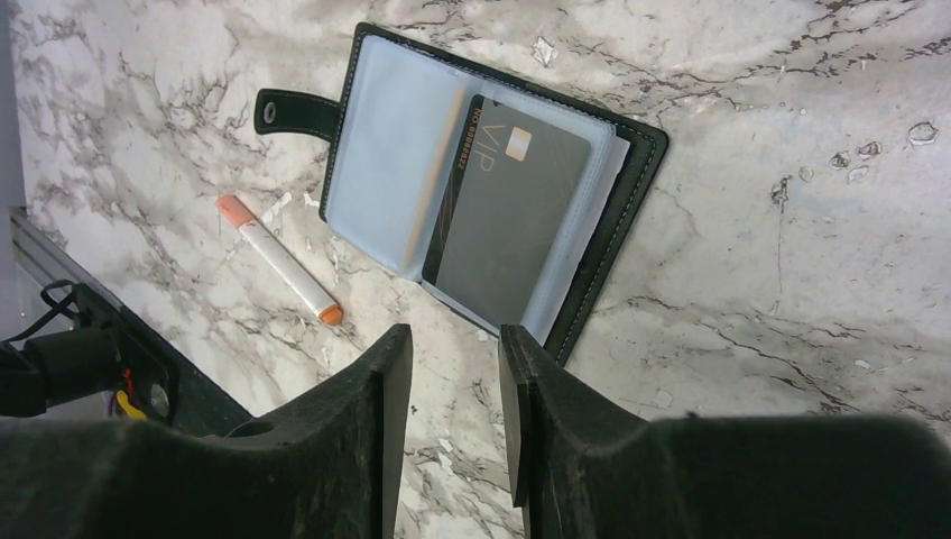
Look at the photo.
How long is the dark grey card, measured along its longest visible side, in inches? 3.3 inches
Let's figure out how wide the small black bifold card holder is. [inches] 3.9 inches
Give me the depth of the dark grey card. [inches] 7.2 inches
